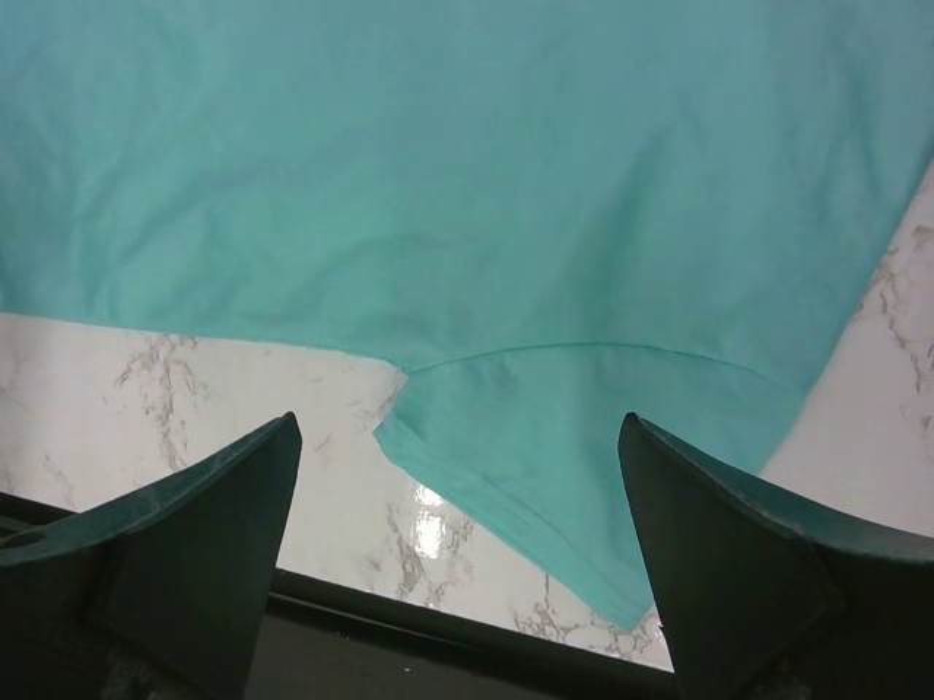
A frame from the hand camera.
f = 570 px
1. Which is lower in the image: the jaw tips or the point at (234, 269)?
the jaw tips
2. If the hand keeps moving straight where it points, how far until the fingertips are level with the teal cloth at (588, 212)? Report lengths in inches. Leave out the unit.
5.7
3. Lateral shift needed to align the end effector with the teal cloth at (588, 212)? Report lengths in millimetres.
right 62
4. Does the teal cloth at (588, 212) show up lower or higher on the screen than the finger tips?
higher
